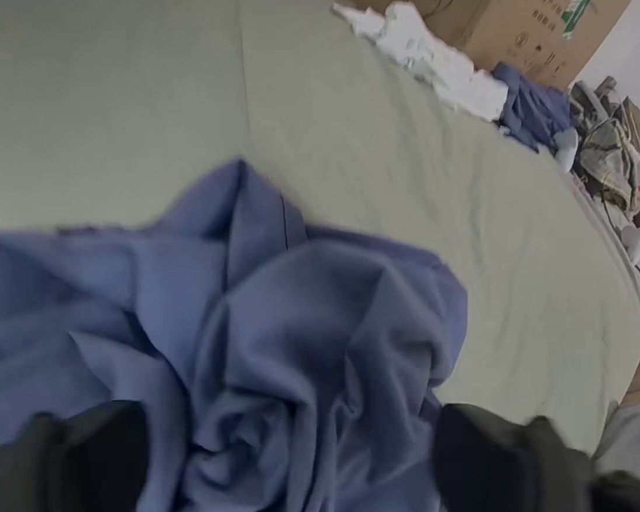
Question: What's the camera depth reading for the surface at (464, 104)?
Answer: 46.6 centimetres

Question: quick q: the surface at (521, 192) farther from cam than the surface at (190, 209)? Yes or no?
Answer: yes

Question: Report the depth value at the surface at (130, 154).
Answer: 23.3 centimetres

